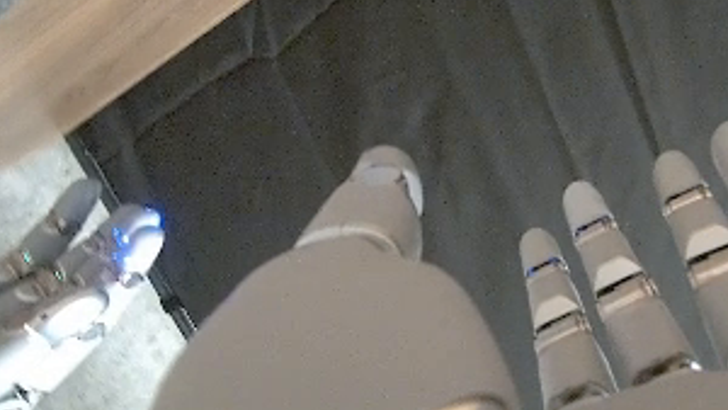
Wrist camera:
### Give the depth of the point at (226, 236) relative to the camera. Report lengths in centimeters.
85.1 centimetres

### Please compute the straight-line distance between the point at (226, 236) and the point at (462, 183). Report lengths in centimeters.
37.8 centimetres

### Between the point at (709, 124) and the point at (236, 129), which is at greater depth?
The point at (236, 129)

### What depth does the camera see the point at (605, 178) at? Report lengths in centimeters.
53.4 centimetres

